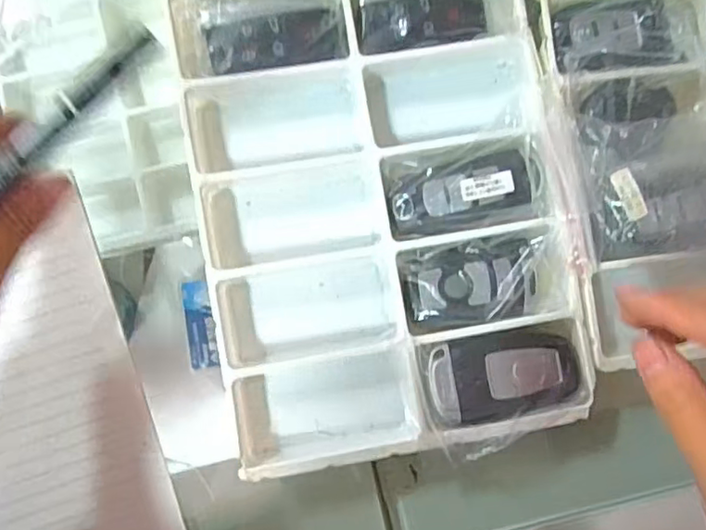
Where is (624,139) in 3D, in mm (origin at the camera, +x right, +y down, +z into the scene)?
(132, -61, 291)

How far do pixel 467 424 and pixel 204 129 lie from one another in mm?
196

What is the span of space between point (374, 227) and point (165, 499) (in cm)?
17.0

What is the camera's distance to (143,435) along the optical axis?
30.2 cm

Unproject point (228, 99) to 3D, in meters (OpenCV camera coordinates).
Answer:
(-0.063, -0.084, 0.313)

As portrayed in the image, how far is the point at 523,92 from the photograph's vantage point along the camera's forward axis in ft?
0.98

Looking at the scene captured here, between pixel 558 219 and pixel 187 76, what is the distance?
0.19 meters

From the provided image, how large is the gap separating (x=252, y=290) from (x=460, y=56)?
15.8 cm

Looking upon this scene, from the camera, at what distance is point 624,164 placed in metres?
0.29

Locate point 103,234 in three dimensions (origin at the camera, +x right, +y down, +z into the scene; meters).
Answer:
(-0.194, -0.023, 0.484)

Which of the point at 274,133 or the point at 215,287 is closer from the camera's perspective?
the point at 215,287

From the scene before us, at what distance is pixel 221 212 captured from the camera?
30.9cm

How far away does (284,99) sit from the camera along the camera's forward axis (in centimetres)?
31.6

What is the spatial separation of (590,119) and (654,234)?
64 millimetres

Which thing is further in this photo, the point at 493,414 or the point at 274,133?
the point at 274,133

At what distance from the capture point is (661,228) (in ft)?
0.94

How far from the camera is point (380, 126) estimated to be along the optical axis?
1.030 ft

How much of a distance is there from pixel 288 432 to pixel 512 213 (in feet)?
0.51

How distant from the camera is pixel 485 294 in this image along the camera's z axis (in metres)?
0.29

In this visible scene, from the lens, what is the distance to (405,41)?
30.2 cm
